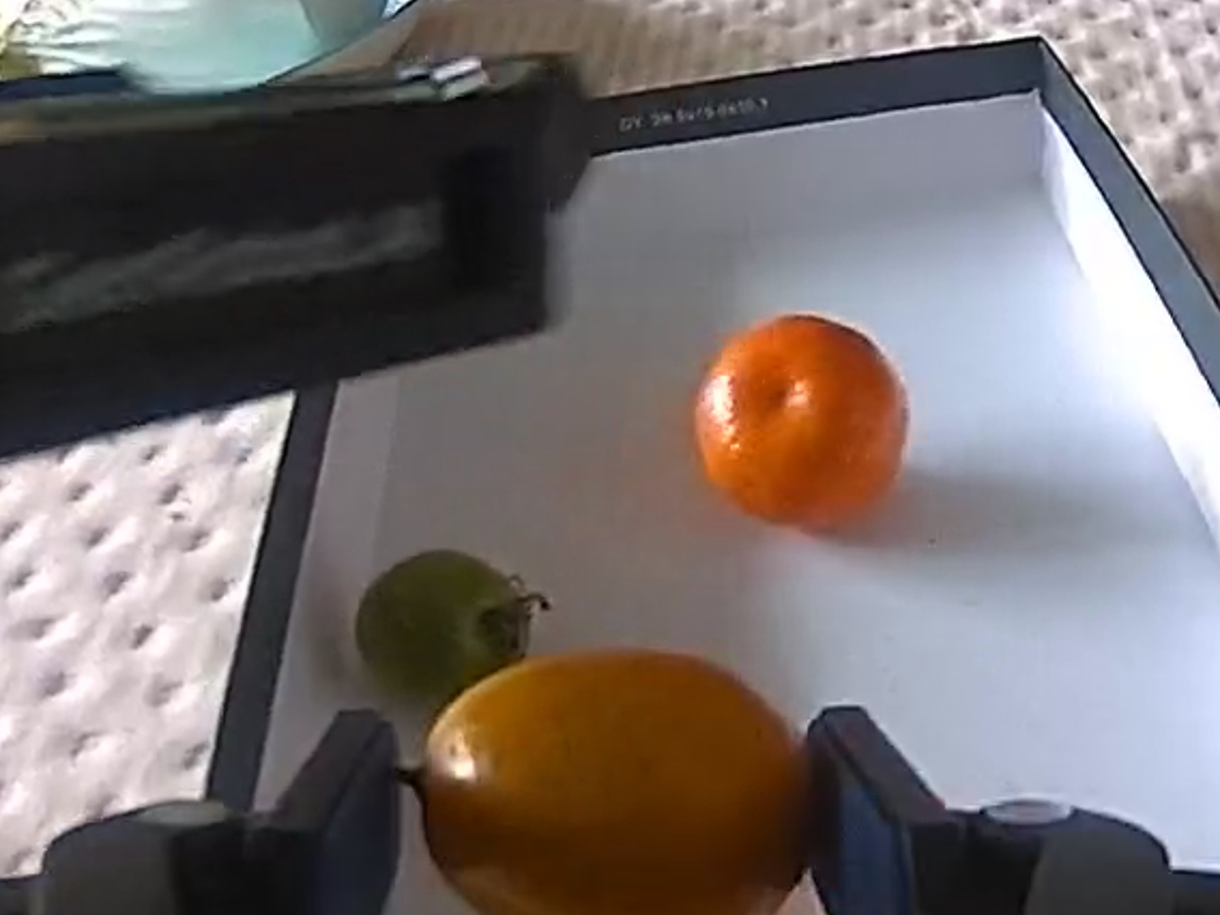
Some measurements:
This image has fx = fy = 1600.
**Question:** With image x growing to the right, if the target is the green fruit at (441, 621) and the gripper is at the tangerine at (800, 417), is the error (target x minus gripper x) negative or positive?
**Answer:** negative

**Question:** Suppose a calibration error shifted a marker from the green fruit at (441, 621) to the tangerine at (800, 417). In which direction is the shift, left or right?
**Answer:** right

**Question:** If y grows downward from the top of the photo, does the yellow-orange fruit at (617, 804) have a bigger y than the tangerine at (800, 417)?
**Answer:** yes

